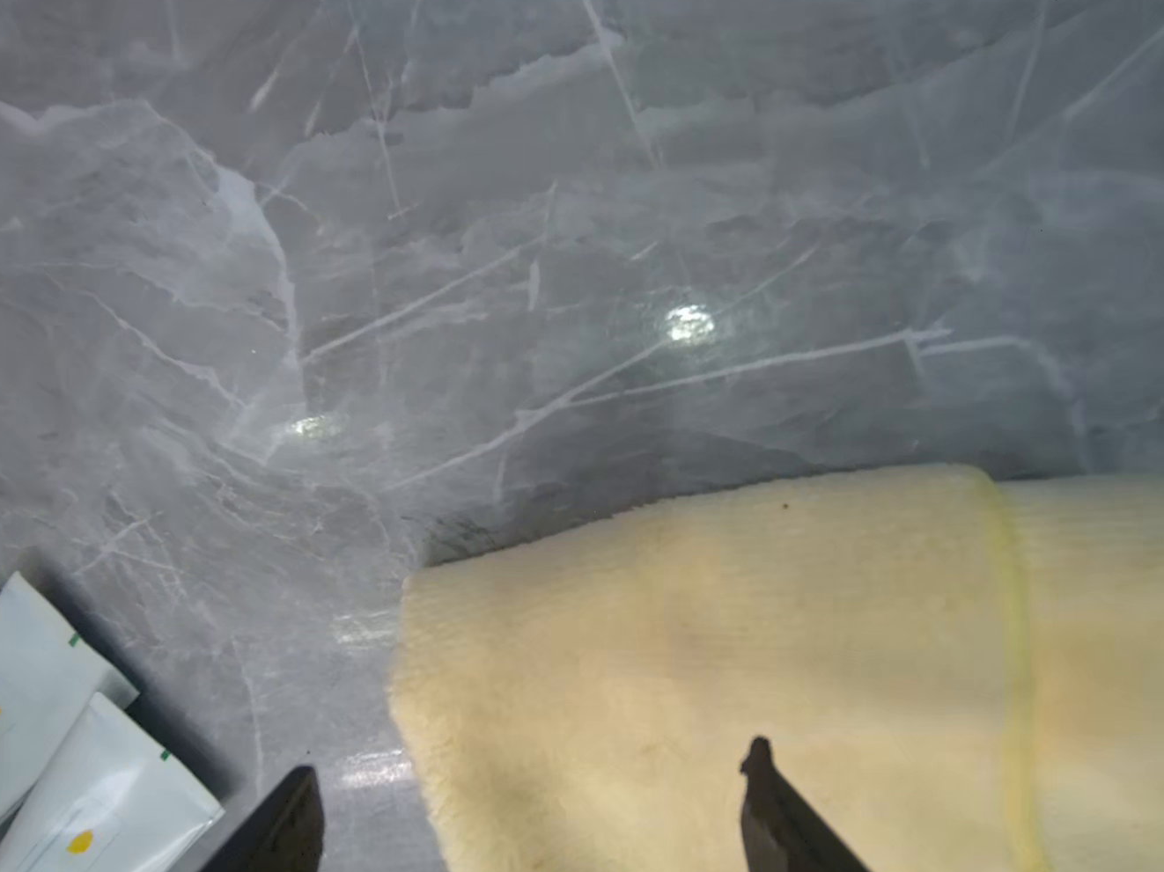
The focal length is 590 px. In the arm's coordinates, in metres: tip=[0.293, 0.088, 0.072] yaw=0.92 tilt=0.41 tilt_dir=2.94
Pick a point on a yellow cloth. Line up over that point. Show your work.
Yellow cloth: at (803, 630)
Where the gripper would land: (570, 691)
Gap right in the image ~ 0.048 m
Gap up in the image ~ 0.016 m
Image right, in the arm's axes = (cos(yaw), sin(yaw)) = (cos(0.92), sin(0.92)) = (0.606, 0.796)
Image up, in the arm's axes = (-sin(yaw), cos(yaw)) = (-0.796, 0.606)
Move = gap right * image right + gap up * image up = 0.048 * (0.606, 0.796) + 0.016 * (-0.796, 0.606) = (0.016, 0.048) m
Target = tip + move = (0.293, 0.088) + (0.016, 0.048) = (0.309, 0.136) m
Length of the move = sqrt(0.016**2 + 0.048**2) = 0.051 m
Lined up before moving (within 0.02 m)? 0.051 >= 0.02, so no
